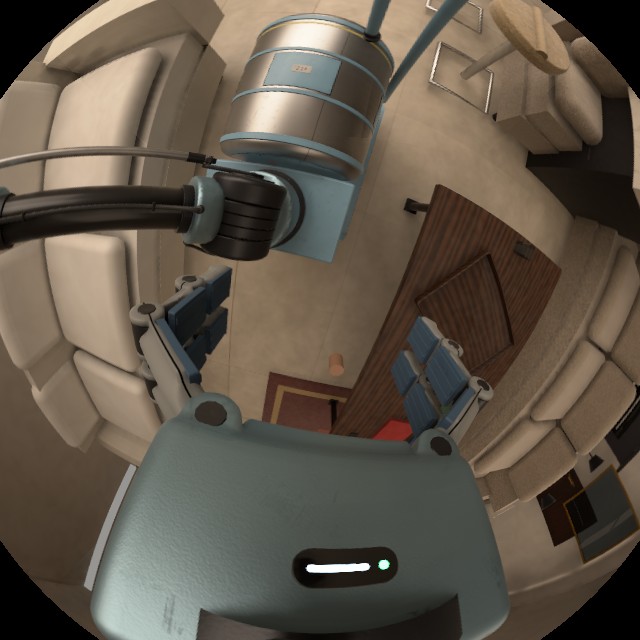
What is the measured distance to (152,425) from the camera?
1.171 m

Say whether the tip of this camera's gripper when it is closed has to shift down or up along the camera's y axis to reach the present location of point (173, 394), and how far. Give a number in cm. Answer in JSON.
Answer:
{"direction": "down", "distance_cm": 1.8}

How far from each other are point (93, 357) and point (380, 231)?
1.937 m

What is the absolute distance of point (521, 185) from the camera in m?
0.903

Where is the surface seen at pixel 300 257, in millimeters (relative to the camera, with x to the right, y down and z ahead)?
(-104, -333, 1213)

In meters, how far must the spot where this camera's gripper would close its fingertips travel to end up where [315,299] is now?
1.188

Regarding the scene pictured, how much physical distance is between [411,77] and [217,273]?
1473 mm

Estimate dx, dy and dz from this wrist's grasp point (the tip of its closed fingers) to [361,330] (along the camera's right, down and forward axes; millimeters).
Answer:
(255, 62, 1275)

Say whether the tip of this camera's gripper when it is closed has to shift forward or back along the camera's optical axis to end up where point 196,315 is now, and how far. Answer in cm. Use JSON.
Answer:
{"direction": "back", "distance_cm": 5.3}

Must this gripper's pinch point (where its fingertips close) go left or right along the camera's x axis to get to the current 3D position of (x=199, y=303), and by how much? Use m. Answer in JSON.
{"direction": "left", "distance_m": 0.055}

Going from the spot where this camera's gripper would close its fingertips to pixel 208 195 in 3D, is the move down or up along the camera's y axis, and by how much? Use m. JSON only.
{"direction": "up", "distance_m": 0.174}

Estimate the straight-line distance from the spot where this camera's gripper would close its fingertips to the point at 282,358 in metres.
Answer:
1.438

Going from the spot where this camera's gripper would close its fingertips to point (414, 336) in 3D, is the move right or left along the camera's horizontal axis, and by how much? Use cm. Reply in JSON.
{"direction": "right", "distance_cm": 6.1}

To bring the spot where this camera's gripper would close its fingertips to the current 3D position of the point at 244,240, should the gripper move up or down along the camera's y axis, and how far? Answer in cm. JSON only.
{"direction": "up", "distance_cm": 12.5}

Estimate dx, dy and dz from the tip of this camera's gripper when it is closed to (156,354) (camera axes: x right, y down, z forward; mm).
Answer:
(-53, 8, -87)

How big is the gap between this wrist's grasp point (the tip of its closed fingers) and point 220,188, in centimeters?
27.4

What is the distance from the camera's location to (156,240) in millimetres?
858

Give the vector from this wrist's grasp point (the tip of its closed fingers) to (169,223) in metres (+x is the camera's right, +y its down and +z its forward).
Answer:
(-0.213, -0.139, 0.115)

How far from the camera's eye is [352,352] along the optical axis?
59.30 inches

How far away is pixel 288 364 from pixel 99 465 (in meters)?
4.138
